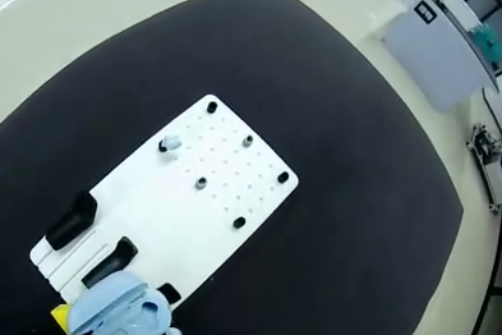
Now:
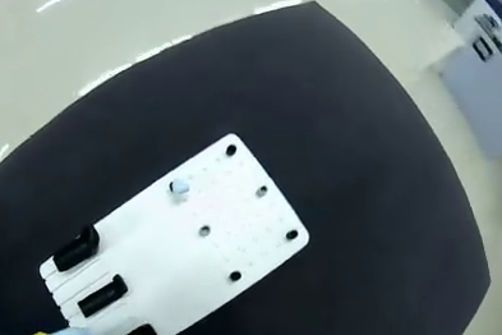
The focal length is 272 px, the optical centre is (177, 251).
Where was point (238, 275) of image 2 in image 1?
[242, 221]
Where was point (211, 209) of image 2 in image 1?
[202, 162]
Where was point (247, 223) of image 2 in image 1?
[239, 171]
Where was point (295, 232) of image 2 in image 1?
[286, 174]
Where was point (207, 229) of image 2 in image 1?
[203, 181]
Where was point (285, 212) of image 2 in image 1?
[273, 159]
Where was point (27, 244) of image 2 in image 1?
[11, 235]
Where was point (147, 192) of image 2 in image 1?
[135, 155]
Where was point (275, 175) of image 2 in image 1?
[257, 127]
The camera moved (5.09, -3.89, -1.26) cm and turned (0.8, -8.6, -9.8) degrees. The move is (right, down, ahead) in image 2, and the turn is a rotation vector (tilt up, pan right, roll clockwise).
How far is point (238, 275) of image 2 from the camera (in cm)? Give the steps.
In image 1: (242, 221)
Lens distortion: small
Corrected for the turn = (242, 221) rotated by (-0.8, 8.6, 9.8) degrees = (291, 239)
Shift in x = 291 - 238 = 53 px
Pixels from centre = 291 - 177 = 114 px
Depth = (focal length * move right - pixels from centre * move ahead) / shift = (272 * 5.09 - 114 * (-1.26)) / 53 = (1384.48 - (-143.64)) / 53 = 1528.12 / 53 = 28.8 cm
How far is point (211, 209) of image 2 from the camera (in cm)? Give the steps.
In image 1: (202, 162)
Lens distortion: small
Corrected for the turn = (202, 162) rotated by (-0.8, 8.6, 9.8) degrees = (259, 173)
Shift in x = 259 - 211 = 48 px
Pixels from centre = 259 - 177 = 82 px
Depth = (focal length * move right - pixels from centre * move ahead) / shift = (272 * 5.09 - 82 * (-1.26)) / 48 = (1384.48 - (-103.32)) / 48 = 1487.8 / 48 = 31.0 cm
